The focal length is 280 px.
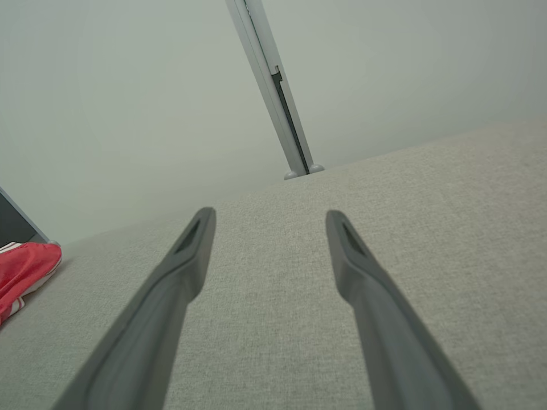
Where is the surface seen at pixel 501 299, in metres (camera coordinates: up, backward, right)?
(-0.062, -0.179, 0.150)

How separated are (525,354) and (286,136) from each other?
2.030 feet

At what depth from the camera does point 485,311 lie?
177 millimetres

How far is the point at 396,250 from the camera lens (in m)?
0.24

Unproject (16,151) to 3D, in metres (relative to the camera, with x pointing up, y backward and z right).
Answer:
(0.166, -0.831, -0.792)

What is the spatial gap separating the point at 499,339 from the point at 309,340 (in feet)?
0.39

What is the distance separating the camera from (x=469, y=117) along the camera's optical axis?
0.61m

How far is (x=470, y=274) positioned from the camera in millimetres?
200

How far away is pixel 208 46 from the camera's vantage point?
60.7 cm

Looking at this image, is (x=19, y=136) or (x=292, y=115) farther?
(x=19, y=136)

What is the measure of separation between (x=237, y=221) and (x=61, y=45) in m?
0.67

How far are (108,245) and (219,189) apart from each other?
370 mm

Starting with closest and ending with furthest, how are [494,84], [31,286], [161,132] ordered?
[31,286], [494,84], [161,132]

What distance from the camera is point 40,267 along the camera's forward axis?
43.6 cm

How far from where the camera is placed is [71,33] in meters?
0.63

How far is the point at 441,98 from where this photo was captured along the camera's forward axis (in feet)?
1.98

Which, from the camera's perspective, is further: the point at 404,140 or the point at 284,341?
the point at 404,140

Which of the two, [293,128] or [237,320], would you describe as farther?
[293,128]

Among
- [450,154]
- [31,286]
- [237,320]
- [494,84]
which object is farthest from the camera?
[494,84]

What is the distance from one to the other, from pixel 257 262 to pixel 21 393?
26.8 cm

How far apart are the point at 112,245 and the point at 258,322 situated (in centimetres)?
36.7

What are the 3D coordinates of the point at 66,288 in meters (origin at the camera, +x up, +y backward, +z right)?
(-0.123, -0.401, -0.303)

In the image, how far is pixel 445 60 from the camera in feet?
1.84
